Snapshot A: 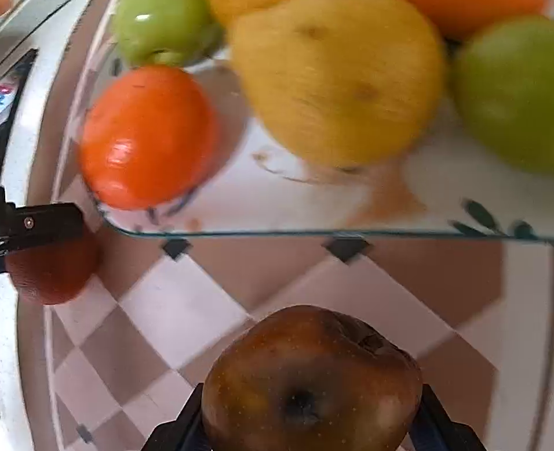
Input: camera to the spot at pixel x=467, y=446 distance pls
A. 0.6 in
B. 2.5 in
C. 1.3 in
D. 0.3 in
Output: B
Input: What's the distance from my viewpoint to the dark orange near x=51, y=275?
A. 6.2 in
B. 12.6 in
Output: A
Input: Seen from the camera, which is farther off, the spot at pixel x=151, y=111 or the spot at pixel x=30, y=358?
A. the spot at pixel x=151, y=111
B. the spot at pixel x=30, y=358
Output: B
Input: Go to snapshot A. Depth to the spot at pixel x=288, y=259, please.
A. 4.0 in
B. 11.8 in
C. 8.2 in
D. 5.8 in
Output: D
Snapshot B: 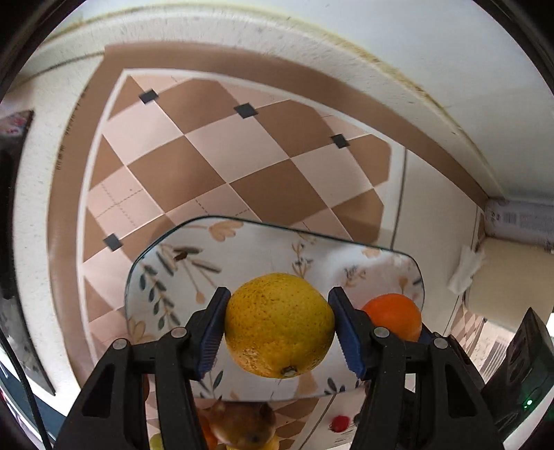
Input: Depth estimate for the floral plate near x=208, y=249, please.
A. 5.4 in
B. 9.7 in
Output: A
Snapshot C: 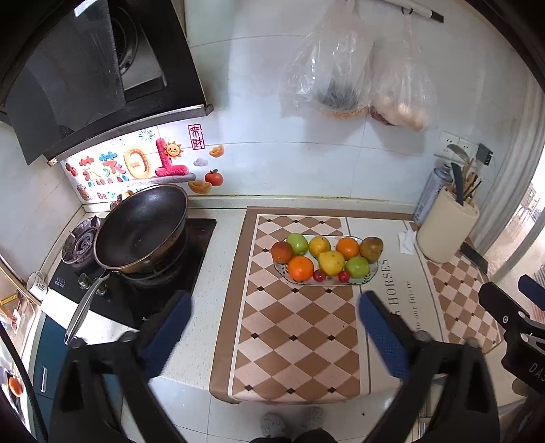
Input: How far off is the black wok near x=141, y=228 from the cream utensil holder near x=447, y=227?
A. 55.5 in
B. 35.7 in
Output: B
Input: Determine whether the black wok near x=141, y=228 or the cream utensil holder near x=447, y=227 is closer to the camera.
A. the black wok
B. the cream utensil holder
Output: B
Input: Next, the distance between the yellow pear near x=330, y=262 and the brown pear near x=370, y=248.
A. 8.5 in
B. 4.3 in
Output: B
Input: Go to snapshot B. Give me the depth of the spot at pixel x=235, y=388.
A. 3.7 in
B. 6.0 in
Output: B
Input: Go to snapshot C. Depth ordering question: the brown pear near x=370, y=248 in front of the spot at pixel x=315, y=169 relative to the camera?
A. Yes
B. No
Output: A
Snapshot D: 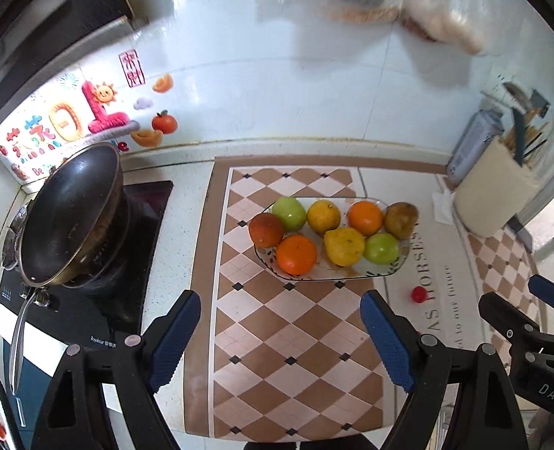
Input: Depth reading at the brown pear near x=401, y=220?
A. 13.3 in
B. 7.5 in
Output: A
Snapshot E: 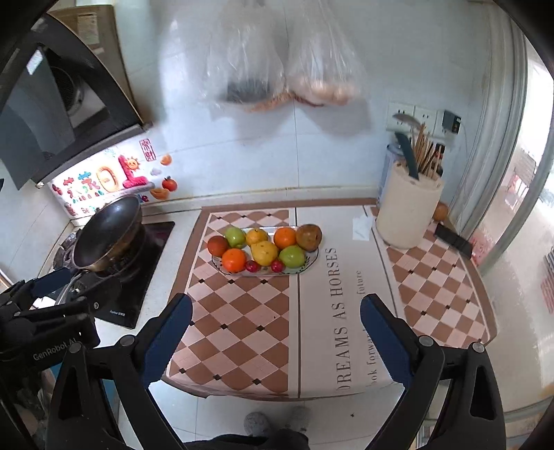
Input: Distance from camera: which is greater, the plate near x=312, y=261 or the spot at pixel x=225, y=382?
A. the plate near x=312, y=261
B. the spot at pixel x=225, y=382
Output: A
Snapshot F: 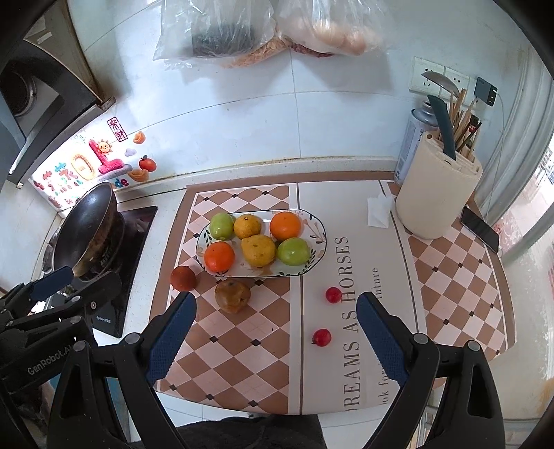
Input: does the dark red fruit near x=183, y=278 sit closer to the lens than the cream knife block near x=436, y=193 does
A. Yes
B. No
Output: B
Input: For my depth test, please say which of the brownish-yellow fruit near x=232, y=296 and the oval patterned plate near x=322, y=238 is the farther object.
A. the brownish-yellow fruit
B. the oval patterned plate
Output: B
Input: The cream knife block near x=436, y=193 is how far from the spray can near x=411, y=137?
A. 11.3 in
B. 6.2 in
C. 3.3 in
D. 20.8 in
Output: B
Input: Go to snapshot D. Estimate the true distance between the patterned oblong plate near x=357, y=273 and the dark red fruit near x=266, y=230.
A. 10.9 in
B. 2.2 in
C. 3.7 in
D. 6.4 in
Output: D
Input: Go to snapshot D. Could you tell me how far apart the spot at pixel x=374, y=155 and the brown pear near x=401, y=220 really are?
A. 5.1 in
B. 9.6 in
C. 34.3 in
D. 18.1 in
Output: B
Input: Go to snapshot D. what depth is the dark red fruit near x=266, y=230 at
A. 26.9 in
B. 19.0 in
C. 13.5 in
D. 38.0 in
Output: C
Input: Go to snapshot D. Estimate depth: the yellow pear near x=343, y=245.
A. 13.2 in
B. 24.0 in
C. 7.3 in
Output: A
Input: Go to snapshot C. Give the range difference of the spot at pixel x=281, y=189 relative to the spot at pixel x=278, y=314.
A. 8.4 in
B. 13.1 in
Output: A
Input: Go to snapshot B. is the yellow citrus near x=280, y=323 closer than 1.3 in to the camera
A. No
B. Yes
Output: A
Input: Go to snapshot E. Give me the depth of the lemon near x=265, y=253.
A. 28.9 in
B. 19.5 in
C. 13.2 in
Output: B
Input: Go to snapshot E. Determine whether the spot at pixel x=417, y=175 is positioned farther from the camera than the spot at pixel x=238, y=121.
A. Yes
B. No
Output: B
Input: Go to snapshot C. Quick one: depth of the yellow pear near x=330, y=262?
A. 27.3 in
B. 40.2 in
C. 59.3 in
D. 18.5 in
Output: D
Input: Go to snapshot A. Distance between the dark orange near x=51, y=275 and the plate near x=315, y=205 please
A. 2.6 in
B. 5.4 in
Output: B
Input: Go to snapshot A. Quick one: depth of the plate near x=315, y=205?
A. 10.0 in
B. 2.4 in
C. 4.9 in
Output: C
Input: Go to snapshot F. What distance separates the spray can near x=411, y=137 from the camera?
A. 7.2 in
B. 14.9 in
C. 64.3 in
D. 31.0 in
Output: B
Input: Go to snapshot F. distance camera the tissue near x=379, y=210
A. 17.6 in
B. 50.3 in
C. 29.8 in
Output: A
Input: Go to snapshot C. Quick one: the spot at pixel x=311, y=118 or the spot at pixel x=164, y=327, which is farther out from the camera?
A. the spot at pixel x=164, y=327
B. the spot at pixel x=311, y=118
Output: B
